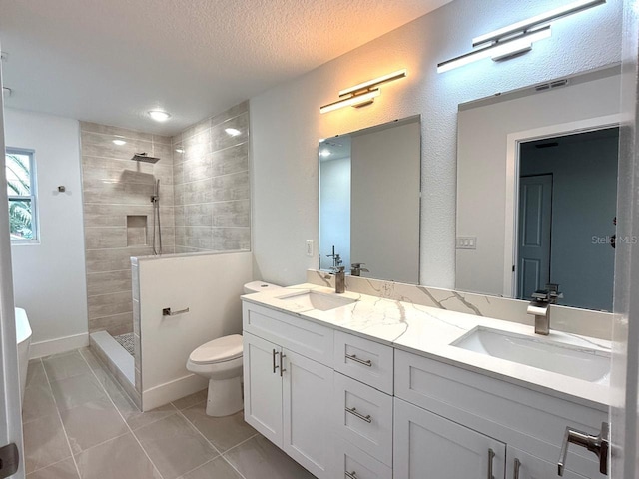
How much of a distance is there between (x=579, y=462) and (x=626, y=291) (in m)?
0.83

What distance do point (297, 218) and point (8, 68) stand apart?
2.29m

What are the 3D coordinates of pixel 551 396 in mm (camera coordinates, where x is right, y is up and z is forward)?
(655, -444, 898)

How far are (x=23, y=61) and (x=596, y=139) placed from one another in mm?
3336

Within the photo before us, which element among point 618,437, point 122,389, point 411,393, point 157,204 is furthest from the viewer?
point 157,204

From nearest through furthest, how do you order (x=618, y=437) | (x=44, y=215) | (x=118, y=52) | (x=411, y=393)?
(x=618, y=437) → (x=411, y=393) → (x=118, y=52) → (x=44, y=215)

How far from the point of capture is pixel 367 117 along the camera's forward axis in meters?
2.04

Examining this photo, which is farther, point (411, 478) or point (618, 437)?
point (411, 478)

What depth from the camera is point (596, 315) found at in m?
1.24

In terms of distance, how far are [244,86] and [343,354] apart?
227 centimetres

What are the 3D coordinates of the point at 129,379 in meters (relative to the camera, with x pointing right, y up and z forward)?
(-1.54, -1.14, 2.58)

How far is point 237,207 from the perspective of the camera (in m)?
3.10

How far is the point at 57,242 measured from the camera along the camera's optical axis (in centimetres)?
334

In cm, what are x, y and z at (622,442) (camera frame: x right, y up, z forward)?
(35, -23, 37)

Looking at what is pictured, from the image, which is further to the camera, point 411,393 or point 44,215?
point 44,215

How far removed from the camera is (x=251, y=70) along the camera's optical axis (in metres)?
2.35

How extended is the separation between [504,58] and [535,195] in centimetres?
65

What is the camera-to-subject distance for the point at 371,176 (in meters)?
2.03

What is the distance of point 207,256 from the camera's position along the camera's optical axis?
8.80 ft

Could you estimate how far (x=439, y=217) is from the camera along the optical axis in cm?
172

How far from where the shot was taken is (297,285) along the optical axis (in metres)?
2.40

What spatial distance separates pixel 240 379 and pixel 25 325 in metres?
1.73

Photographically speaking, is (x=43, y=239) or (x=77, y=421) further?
(x=43, y=239)
